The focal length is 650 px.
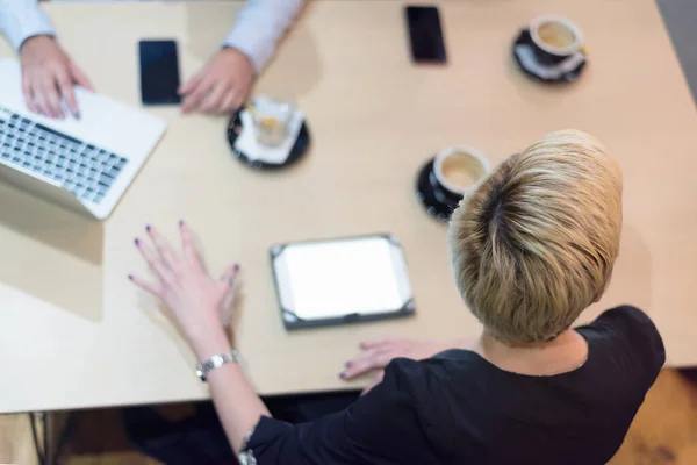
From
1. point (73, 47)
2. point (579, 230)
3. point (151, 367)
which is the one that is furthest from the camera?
point (73, 47)

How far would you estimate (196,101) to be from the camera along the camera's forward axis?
106 cm

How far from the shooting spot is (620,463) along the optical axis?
52.3 inches

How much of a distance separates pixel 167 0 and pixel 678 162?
3.10 ft

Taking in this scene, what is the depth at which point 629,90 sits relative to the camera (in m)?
1.20

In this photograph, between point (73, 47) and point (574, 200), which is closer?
point (574, 200)

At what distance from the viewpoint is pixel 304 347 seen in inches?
36.1

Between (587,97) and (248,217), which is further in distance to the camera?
(587,97)

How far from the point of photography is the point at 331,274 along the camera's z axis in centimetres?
96

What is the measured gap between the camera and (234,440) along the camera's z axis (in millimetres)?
877

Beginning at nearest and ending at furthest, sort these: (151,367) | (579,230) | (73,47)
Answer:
(579,230) → (151,367) → (73,47)

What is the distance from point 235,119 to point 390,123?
0.85 ft

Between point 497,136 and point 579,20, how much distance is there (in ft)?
1.15

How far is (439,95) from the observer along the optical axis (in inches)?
44.9

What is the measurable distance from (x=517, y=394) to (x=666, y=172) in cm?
59

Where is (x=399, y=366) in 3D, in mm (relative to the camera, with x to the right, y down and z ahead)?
(60, 160, 777)

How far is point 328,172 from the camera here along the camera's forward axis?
105cm

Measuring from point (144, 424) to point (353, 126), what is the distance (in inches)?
23.8

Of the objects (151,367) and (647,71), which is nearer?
(151,367)

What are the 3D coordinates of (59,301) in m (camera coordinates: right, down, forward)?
(-0.40, 0.10, 0.90)

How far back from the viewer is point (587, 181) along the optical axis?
0.66m

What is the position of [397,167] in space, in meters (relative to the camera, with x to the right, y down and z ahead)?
(0.08, -0.11, 1.07)

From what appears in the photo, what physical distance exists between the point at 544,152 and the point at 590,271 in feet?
0.43
